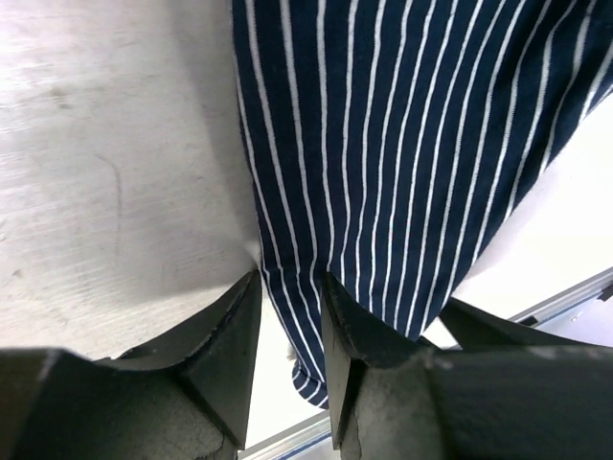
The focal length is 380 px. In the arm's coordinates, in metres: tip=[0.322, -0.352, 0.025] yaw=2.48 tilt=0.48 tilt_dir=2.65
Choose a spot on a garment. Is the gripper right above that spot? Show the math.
Garment: at (403, 122)
Spot straight below the gripper: (291, 277)
Error right in the image: about 0.041 m
Error up in the image: about 0.058 m
Image right, in the arm's axes = (cos(yaw), sin(yaw)) = (cos(2.48), sin(2.48)) = (-0.789, 0.614)
Image up, in the arm's axes = (-sin(yaw), cos(yaw)) = (-0.614, -0.789)
Move = error right * image right + error up * image up = 0.041 * (-0.789, 0.614) + 0.058 * (-0.614, -0.789) = (-0.068, -0.021) m
New position = tip + move = (0.322, -0.352) + (-0.068, -0.021) = (0.254, -0.373) m
Distance to move = sqrt((-0.068)^2 + (-0.021)^2) = 0.071 m
Lined up (within 0.02 m)? 0.071 >= 0.02, so no
